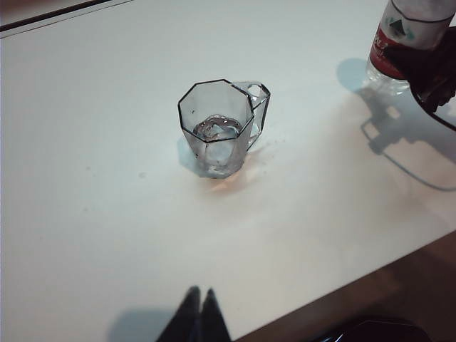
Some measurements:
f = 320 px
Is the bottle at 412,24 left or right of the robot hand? right
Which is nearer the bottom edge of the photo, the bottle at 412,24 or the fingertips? The fingertips are nearer the bottom of the photo than the bottle at 412,24.
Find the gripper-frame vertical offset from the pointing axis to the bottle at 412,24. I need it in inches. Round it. Shift 2 inches up.
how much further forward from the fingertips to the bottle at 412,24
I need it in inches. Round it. 12 inches in the pointing direction.
